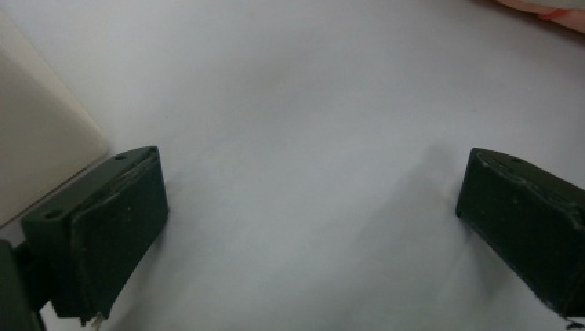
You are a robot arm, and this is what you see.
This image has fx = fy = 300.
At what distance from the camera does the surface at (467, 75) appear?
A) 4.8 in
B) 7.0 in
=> A
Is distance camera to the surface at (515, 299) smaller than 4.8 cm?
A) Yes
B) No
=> B
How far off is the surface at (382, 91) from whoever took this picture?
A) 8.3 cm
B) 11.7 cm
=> B
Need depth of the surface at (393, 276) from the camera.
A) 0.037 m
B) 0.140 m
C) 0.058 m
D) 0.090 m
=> D
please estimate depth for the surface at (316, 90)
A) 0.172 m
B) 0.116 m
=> B
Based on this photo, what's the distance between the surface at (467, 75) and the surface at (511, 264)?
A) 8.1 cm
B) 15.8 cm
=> A
